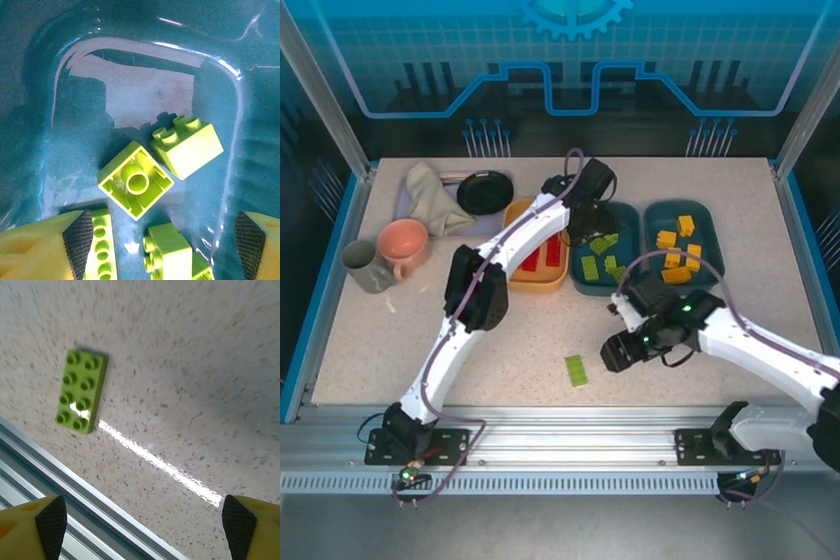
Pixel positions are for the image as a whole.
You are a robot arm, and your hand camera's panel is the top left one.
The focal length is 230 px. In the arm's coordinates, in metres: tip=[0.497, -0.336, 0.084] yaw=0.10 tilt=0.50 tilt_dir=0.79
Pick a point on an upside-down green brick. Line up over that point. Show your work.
Upside-down green brick: at (135, 179)
Going straight down, the gripper lands at: (136, 188)
Offset right in the image ≈ 0.001 m
Offset up in the image ≈ 0.003 m
Image right, in the arm's axes = (cos(yaw), sin(yaw)) = (cos(0.10), sin(0.10)) = (0.995, 0.100)
Image up, in the arm's axes = (-sin(yaw), cos(yaw)) = (-0.100, 0.995)
Move = offset right * image right + offset up * image up = 0.001 * (0.995, 0.100) + 0.003 * (-0.100, 0.995) = (0.001, 0.003) m
Target = tip + move = (0.497, -0.336) + (0.001, 0.003) = (0.498, -0.333) m
Distance to move = sqrt(0.001^2 + 0.003^2) = 0.003 m
Lined up to begin with (within 0.02 m)? 0.003 < 0.02, so yes
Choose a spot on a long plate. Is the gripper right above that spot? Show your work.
Long plate: at (100, 251)
Going straight down, the gripper lands at: (136, 188)
Offset right in the image ≈ -0.021 m
Offset up in the image ≈ -0.041 m
Image right, in the arm's axes = (cos(yaw), sin(yaw)) = (cos(0.10), sin(0.10)) = (0.995, 0.100)
Image up, in the arm's axes = (-sin(yaw), cos(yaw)) = (-0.100, 0.995)
Move = offset right * image right + offset up * image up = -0.021 * (0.995, 0.100) + (-0.041) * (-0.100, 0.995) = (-0.017, -0.043) m
Target = tip + move = (0.497, -0.336) + (-0.017, -0.043) = (0.480, -0.379) m
Distance to move = sqrt((-0.017)^2 + (-0.043)^2) = 0.046 m
Lined up (within 0.02 m)? 0.046 >= 0.02, so no
